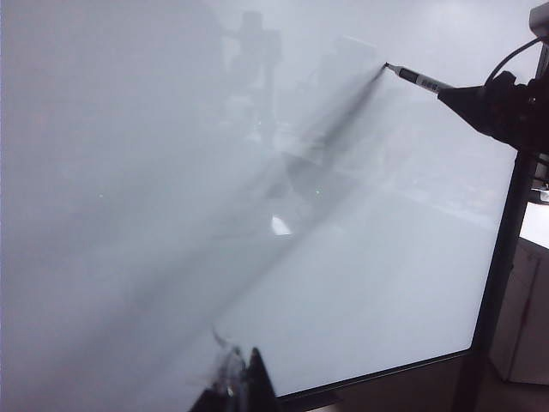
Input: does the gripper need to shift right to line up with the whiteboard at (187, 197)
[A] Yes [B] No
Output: [B]
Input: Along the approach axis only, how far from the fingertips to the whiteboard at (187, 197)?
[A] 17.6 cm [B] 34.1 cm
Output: [B]
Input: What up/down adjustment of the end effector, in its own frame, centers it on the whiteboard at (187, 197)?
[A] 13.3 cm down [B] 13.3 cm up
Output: [A]
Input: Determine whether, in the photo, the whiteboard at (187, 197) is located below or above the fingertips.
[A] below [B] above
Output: [B]
